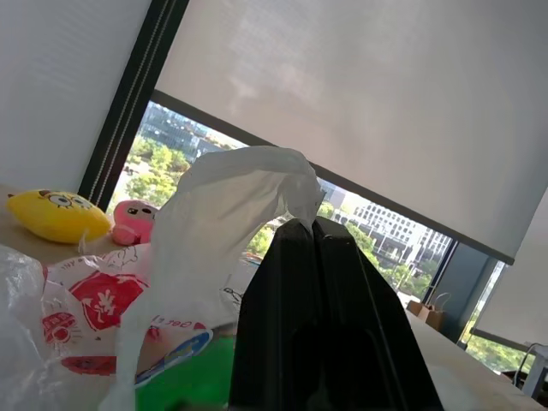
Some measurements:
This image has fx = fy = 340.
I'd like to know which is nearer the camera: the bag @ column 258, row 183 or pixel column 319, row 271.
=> Looks like pixel column 319, row 271.
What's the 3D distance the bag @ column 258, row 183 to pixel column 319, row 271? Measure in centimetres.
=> They're about 5.4 centimetres apart.
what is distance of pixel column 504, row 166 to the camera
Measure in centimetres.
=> 88.2 centimetres.
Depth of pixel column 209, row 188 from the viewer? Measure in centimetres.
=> 11.8 centimetres.
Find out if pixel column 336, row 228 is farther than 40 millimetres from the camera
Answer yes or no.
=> Yes.
